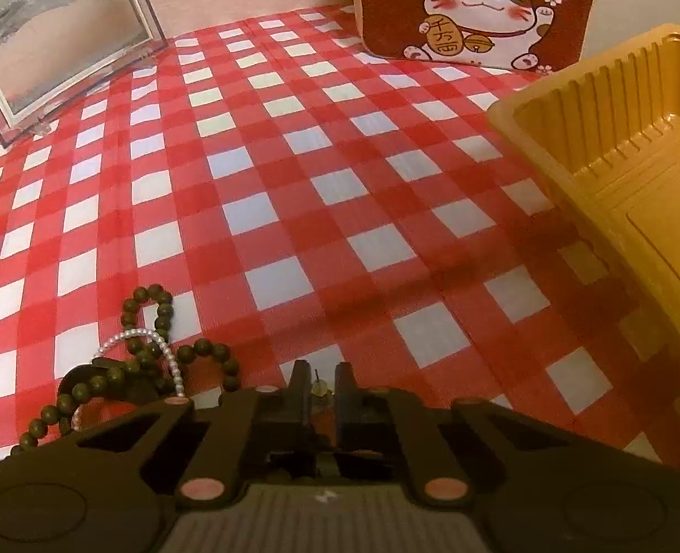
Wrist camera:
(1) For this image, determine the depth of the red-and-white checked tablecloth seen at column 280, row 183. Give it in centimeters. Answer in a sentence.
Solution: The red-and-white checked tablecloth seen at column 280, row 183 is at a depth of 24.6 centimetres.
(2) what is distance of the tray seen at column 670, row 183 to the camera
Give it in centimeters. Answer in a sentence.
Solution: From where the picture was taken, the tray seen at column 670, row 183 is about 21.0 centimetres away.
(3) From the camera's point of view, is the point at column 187, row 103 or the point at column 607, row 378 farther away? Answer in a sentence.
Solution: Of the point at column 607, row 378 and the point at column 187, row 103, the more remote from the camera is the point at column 187, row 103.
(4) Need to know the nearer one: the point at column 386, row 342 or the point at column 12, row 85. Answer in a sentence.
Solution: Checking the point at column 386, row 342 against the point at column 12, row 85, the one with less depth is the point at column 386, row 342.
